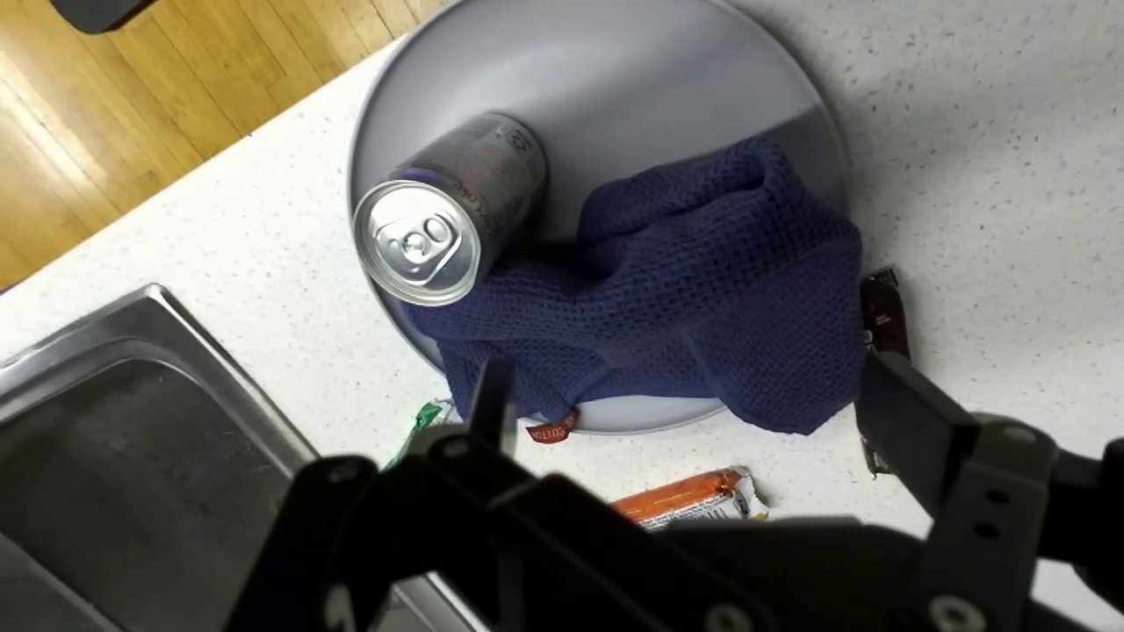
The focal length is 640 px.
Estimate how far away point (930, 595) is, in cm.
7.1
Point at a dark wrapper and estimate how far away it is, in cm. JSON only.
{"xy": [888, 317], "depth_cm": 32.8}
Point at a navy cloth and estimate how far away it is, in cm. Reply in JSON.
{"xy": [702, 290], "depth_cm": 25.3}
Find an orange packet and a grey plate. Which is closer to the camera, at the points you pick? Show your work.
Orange packet: pixel (689, 498), depth ≈ 42.4 cm
Grey plate: pixel (607, 70), depth ≈ 30.7 cm
Compare the depths: 30.7 < 42.4
Closer to the camera: grey plate
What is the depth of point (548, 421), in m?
0.408
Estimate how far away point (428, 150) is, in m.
0.272
